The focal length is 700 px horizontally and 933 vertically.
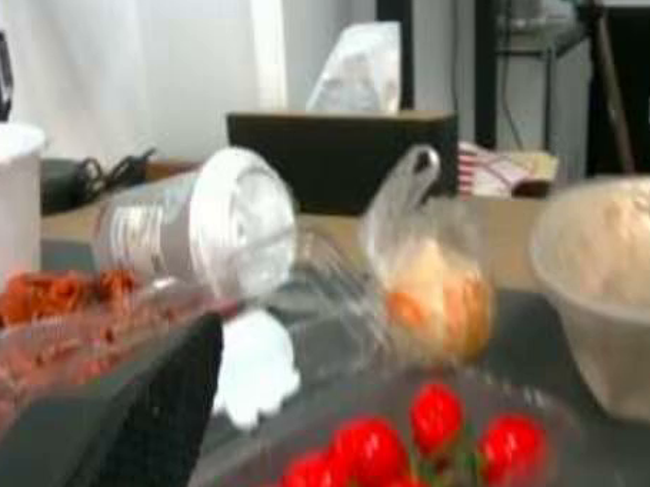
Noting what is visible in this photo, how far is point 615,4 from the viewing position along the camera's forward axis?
92.50 inches

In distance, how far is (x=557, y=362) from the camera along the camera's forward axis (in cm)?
40.8

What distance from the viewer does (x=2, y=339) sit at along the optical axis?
344 millimetres

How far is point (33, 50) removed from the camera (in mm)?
999

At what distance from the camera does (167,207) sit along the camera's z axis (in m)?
0.498

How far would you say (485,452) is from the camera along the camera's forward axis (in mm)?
299

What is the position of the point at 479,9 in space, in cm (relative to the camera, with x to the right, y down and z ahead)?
(29.6, -33.2, 130.5)

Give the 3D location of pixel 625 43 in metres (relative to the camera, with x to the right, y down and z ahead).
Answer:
(1.078, -0.543, 2.380)

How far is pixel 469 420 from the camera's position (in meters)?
0.328

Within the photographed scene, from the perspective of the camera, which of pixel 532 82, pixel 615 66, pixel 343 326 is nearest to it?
pixel 343 326

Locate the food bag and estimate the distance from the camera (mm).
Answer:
[436, 283], 408 mm

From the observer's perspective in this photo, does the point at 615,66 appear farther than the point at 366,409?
Yes

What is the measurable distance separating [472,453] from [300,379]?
3.97 inches

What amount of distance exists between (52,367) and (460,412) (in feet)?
0.648

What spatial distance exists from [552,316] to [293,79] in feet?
1.535

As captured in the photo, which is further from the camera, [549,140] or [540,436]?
[549,140]

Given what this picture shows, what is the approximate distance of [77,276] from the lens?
53.9cm

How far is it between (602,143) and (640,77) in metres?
0.235
